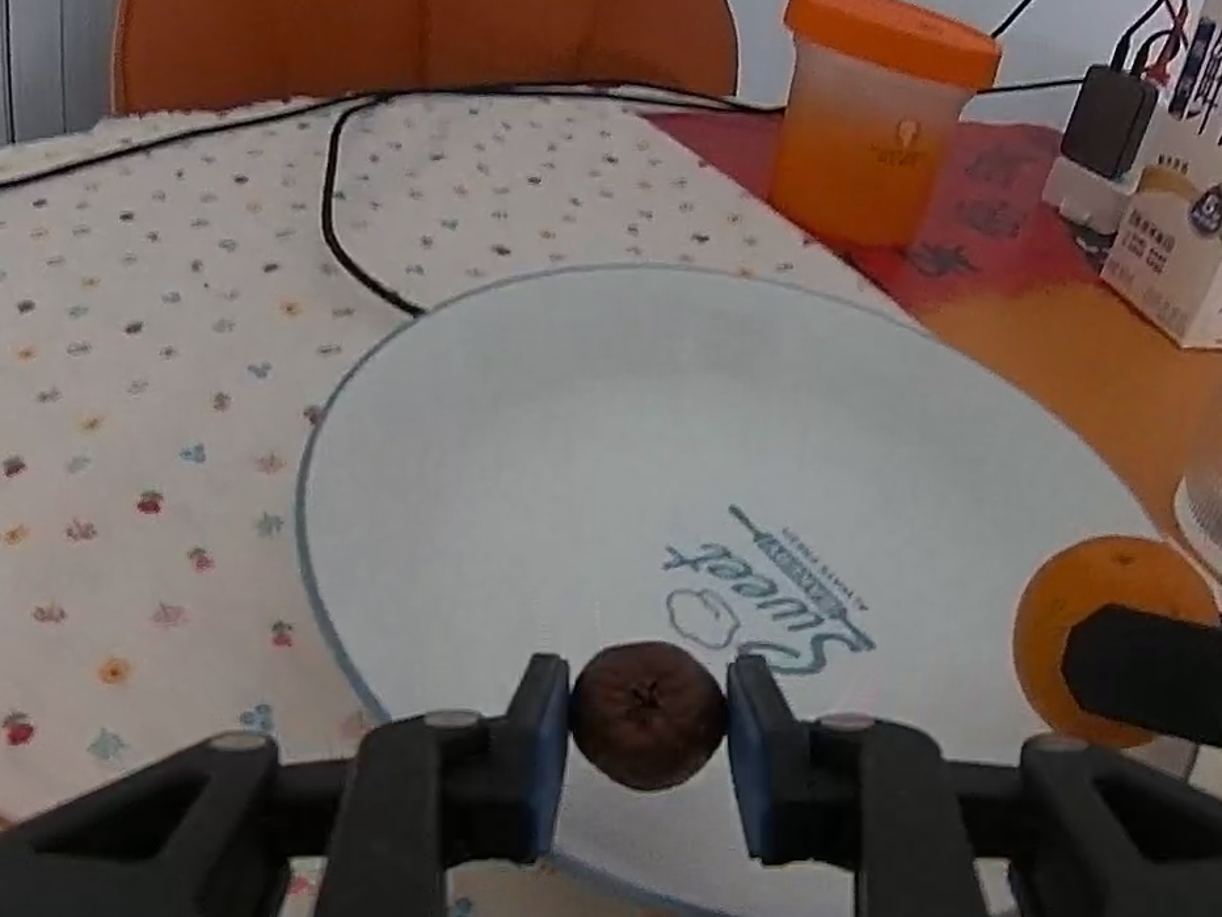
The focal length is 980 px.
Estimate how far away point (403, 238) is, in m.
0.36
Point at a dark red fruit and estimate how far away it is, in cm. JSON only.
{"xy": [647, 705], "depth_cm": 13.4}
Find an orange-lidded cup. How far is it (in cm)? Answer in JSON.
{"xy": [886, 76], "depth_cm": 39.8}
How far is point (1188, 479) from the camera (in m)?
0.32
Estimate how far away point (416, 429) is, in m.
0.22
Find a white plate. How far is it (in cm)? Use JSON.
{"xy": [573, 462], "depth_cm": 25.4}
